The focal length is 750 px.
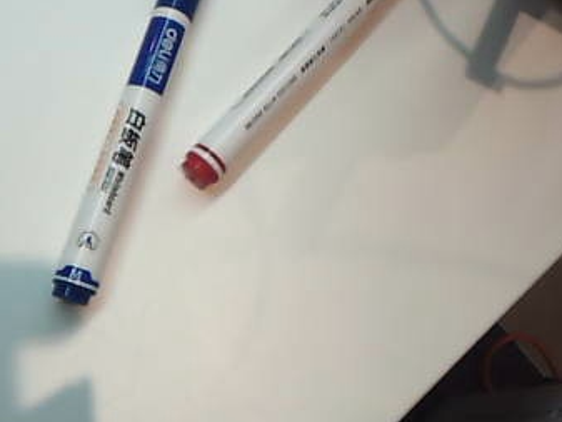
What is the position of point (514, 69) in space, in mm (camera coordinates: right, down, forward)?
(100, -61, 329)

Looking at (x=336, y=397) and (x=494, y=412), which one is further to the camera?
(x=494, y=412)

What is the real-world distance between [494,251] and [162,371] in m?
0.141

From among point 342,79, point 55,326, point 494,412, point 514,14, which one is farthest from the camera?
point 494,412

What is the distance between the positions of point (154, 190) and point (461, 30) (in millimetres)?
149

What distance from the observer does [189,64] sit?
0.965 feet

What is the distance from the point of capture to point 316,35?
0.979 ft

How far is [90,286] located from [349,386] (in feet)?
0.338

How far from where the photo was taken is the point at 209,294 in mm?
278

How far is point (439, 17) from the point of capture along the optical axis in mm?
324

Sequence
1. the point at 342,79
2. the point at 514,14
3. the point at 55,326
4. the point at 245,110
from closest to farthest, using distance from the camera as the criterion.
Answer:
the point at 55,326
the point at 245,110
the point at 342,79
the point at 514,14

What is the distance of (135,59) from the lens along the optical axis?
282 mm

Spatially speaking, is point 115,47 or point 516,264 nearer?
point 115,47

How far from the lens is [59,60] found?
0.282m

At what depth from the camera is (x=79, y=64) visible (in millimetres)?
283

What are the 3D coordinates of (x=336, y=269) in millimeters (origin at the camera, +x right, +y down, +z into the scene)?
(21, 23, 292)

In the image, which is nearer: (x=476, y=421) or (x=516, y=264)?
(x=516, y=264)

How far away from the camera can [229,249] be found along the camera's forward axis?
28.4 cm

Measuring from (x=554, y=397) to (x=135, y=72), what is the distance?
0.586 meters

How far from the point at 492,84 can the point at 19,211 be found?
0.652ft

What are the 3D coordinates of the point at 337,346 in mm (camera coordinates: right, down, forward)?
(21, 51, 286)

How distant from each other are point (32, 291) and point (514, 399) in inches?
25.88

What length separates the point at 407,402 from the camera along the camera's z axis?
289 mm
